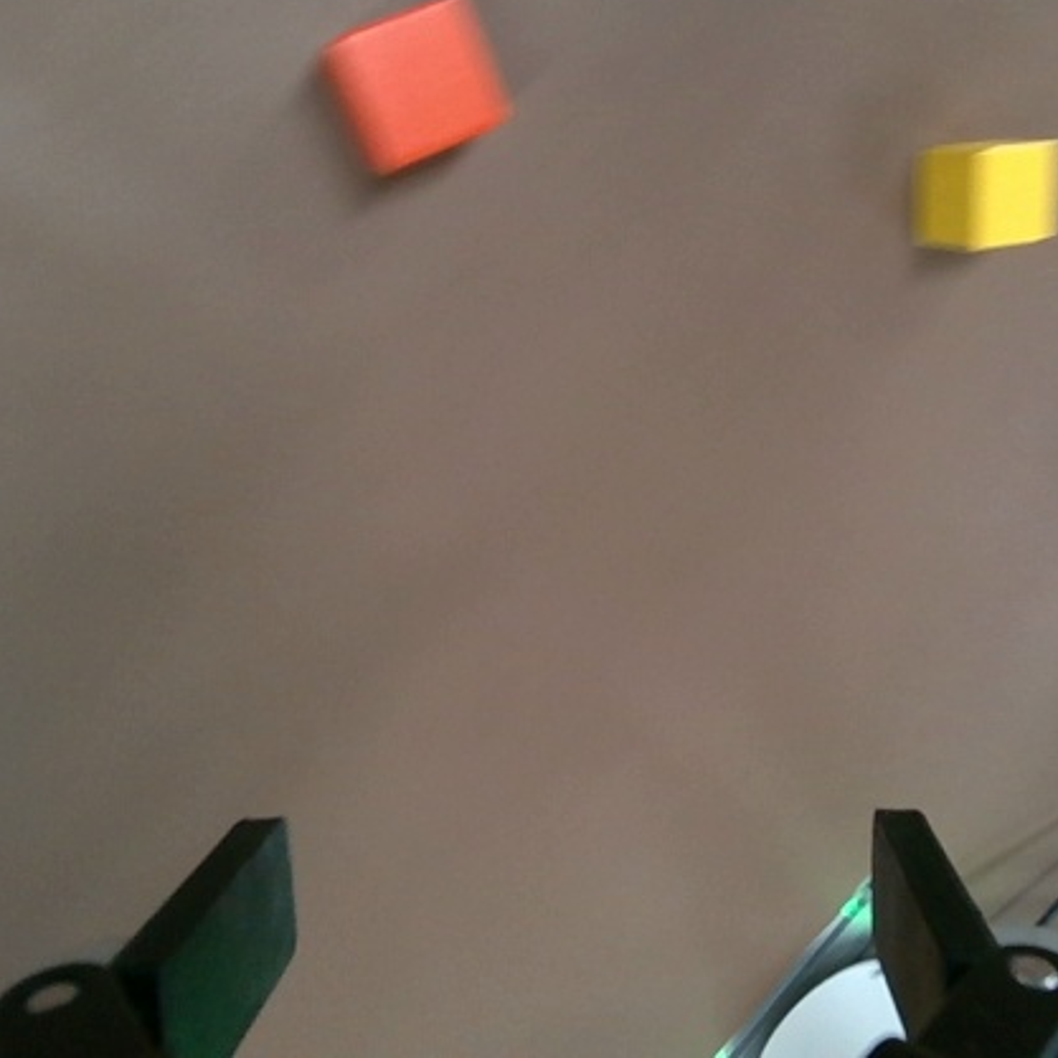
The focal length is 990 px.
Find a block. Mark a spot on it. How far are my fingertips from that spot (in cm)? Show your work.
Where the fingertips would meet: pixel (588, 832), depth ≈ 16.4 cm
Block: pixel (414, 74), depth ≈ 37.3 cm
Forward = object depth − fingertip depth = 37.3 − 16.4 = 20.9 cm
Right of the fingertips ≈ -7.9 cm
Down from the fingertips ≈ -20.9 cm
Straight-line distance = √(forward² + right² + down²) = √(20.9² + (-7.9)² + (-20.9)²) = 30.6 cm
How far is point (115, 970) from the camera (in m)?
0.112
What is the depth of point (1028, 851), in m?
0.729
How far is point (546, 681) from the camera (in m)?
0.514
